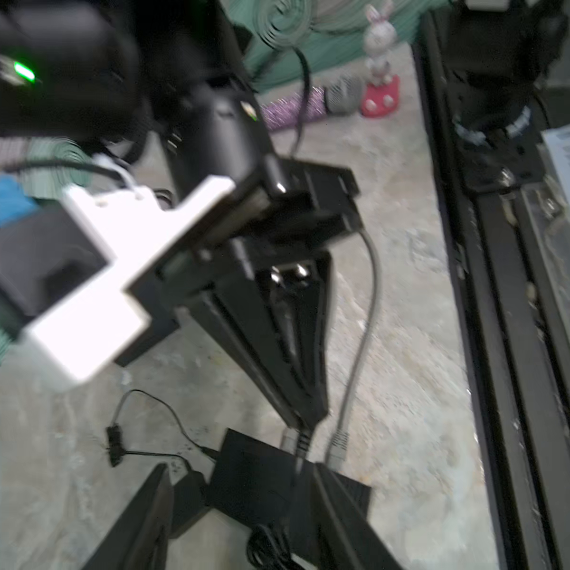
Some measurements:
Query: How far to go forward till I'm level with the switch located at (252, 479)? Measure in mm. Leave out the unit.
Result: 131
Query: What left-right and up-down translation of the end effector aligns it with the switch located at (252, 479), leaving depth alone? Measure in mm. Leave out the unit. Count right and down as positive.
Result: [16, 188]
